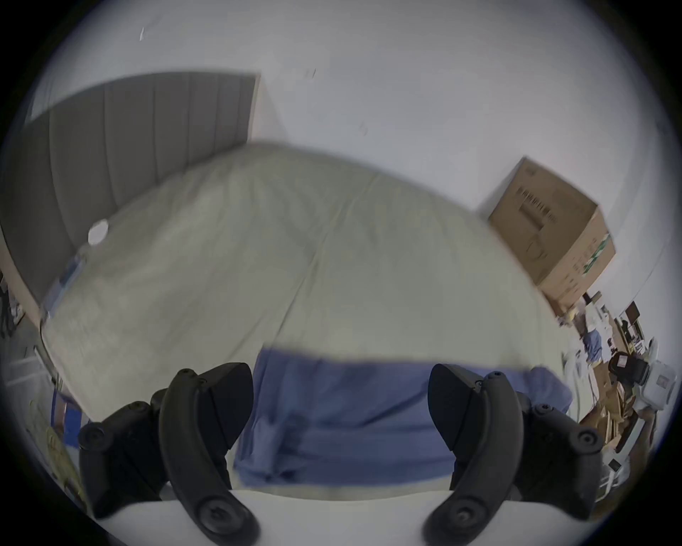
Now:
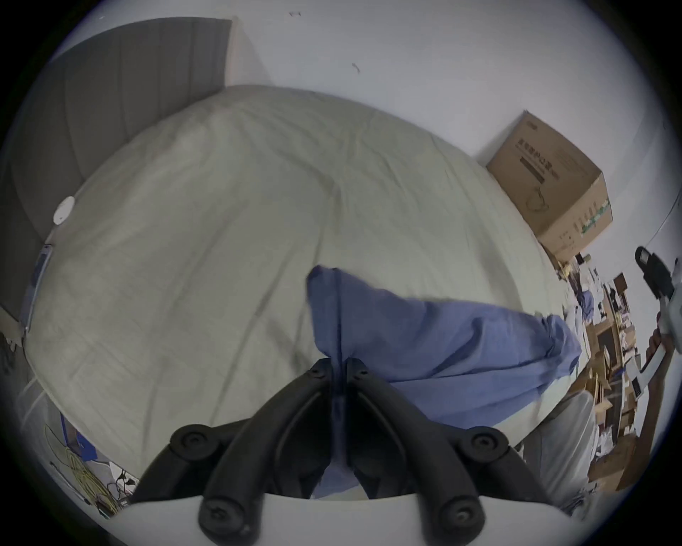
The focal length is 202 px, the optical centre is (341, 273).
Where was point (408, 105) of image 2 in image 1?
[410, 165]
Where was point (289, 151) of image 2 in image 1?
[286, 219]
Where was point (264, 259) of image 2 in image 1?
[249, 312]
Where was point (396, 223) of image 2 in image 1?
[367, 288]
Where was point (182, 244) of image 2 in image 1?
[190, 290]
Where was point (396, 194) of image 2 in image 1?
[375, 260]
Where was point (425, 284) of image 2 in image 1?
[385, 343]
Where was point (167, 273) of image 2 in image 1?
[177, 310]
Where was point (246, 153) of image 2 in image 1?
[251, 219]
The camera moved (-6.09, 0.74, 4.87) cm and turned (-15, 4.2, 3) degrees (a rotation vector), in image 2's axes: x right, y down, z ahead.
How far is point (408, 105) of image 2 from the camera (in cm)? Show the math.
Match in image 1: (410, 165)
Lens distortion: too large to triangulate
Depth ≈ 72.5 cm
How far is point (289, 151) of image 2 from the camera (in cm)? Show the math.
Match in image 1: (286, 219)
Lens distortion: too large to triangulate
Depth ≈ 30.5 cm
